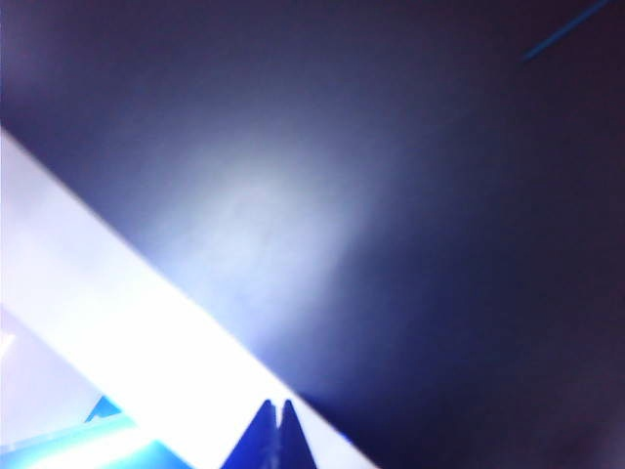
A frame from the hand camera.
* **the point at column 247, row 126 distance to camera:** 10.8 cm
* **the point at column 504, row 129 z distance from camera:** 9.6 cm
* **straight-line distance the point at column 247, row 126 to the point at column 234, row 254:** 3.1 cm
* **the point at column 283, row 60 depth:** 10.7 cm
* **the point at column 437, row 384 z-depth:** 9.6 cm
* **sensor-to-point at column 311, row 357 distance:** 10.2 cm
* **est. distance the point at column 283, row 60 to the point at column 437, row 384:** 8.3 cm
